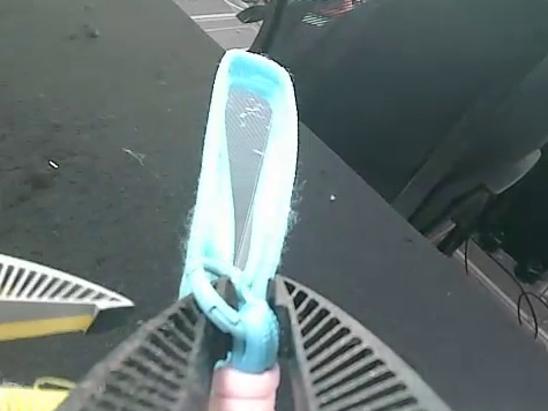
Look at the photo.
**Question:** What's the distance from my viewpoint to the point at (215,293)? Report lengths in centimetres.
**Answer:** Roughly 12.0 centimetres.

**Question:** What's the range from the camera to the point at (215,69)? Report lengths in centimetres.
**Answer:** Maybe 58.0 centimetres.

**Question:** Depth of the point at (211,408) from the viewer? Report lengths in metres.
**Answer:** The camera is 0.116 metres from the point at (211,408).

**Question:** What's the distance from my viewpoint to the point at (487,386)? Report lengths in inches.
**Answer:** It's about 16.3 inches away.

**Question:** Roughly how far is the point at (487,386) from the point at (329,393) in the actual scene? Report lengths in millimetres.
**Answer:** Just about 375 millimetres.

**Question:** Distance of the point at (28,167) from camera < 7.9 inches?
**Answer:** No

